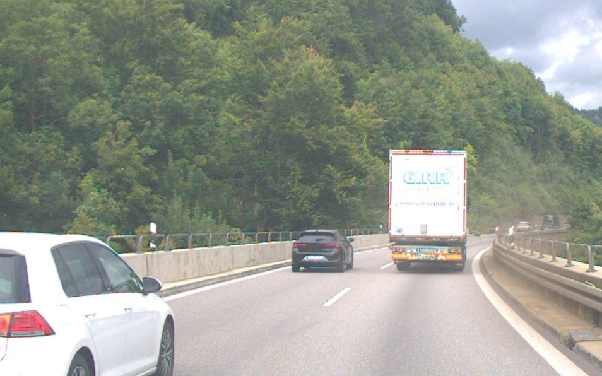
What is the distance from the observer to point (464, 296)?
905 inches

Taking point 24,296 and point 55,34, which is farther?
point 55,34

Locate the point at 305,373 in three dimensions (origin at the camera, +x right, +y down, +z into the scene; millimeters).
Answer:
(51, 1888, 10857)

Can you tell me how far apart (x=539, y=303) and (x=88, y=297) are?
12.8 m

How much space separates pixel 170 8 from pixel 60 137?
13.3 m

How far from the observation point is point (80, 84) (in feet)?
229

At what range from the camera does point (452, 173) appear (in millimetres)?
32473

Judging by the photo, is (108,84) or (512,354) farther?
(108,84)

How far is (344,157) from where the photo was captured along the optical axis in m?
73.9

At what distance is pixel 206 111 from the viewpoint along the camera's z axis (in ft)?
216

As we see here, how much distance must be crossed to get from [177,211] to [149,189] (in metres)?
2.51

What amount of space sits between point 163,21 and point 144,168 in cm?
1281

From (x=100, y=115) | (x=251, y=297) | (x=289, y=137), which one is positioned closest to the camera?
(x=251, y=297)

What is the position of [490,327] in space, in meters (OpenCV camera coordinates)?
(2.99, 2.09, 15.83)

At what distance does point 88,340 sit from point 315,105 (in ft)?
219

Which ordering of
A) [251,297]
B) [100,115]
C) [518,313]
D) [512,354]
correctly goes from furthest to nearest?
[100,115]
[251,297]
[518,313]
[512,354]

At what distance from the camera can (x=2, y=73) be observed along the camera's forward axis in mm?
60289

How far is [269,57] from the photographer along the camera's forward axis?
79.3m

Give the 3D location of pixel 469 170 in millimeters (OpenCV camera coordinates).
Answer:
(5343, -539, 32069)

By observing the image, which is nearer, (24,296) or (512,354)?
(24,296)

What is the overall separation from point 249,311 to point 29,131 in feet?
163

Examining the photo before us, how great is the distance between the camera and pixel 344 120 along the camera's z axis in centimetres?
7924

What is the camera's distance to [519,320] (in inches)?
661
